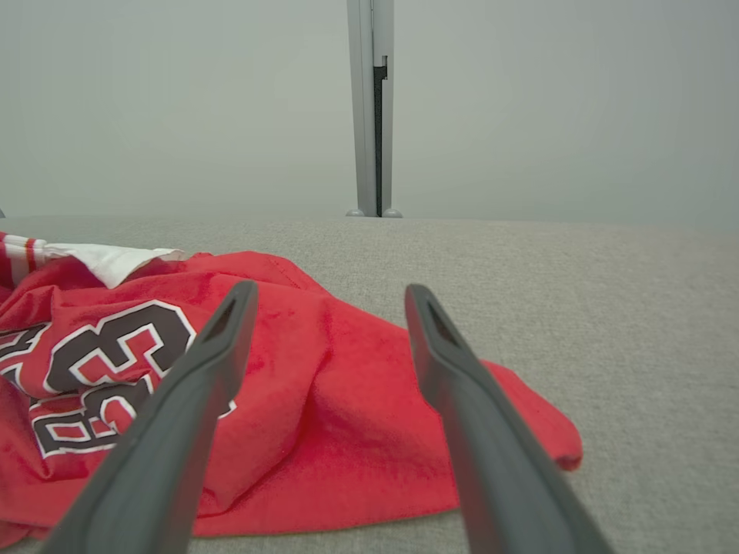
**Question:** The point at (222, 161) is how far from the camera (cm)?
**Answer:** 70.6 centimeters

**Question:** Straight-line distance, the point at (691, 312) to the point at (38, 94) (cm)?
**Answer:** 106.0 centimeters

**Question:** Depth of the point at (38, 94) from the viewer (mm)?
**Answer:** 681 millimeters

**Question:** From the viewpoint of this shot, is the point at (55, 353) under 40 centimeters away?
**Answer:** Yes

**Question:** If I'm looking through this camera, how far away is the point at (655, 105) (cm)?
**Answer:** 56.1 centimeters

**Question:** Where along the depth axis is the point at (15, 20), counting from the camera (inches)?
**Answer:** 23.9 inches

